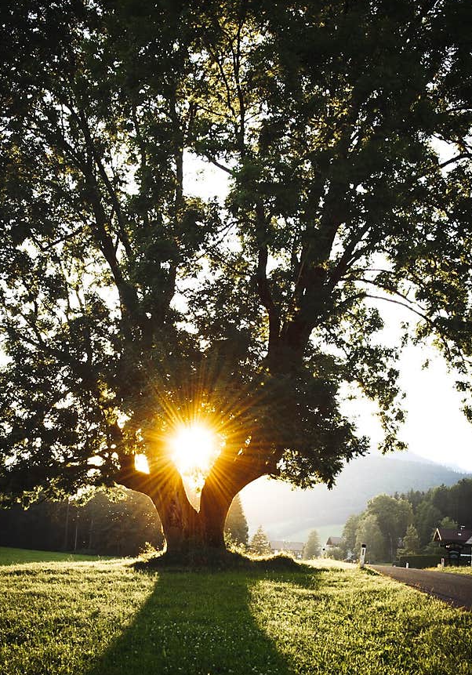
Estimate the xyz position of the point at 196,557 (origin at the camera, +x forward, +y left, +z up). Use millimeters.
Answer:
(18940, 1477, -8061)

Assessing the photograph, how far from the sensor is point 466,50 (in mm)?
14028

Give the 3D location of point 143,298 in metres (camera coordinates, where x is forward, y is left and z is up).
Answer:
(13.76, 2.53, 1.08)

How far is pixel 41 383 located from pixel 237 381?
6685 mm

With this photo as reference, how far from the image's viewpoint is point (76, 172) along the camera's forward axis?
18851mm

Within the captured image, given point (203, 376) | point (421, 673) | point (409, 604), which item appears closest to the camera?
point (421, 673)

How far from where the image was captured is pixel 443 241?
14648 millimetres

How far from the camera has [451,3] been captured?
43.3ft

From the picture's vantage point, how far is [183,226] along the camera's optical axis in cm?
1332

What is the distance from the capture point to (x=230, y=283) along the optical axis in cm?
1611

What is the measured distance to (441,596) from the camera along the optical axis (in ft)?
43.9

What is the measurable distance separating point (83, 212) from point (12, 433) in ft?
27.2

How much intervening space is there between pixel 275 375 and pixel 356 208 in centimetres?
507

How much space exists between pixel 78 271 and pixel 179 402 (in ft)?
30.6

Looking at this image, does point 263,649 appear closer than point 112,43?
Yes

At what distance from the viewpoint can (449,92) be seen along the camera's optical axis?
15.4 meters

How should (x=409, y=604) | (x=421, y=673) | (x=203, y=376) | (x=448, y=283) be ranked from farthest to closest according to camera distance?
(x=448, y=283) > (x=203, y=376) > (x=409, y=604) > (x=421, y=673)

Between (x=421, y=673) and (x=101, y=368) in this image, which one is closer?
(x=421, y=673)

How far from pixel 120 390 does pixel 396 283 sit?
34.6 feet

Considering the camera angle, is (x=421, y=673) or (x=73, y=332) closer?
(x=421, y=673)

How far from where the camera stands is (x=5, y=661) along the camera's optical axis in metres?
6.93

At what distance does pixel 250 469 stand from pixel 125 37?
15.0 meters

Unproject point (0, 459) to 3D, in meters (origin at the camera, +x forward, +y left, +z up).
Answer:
(17.55, 8.17, -4.22)
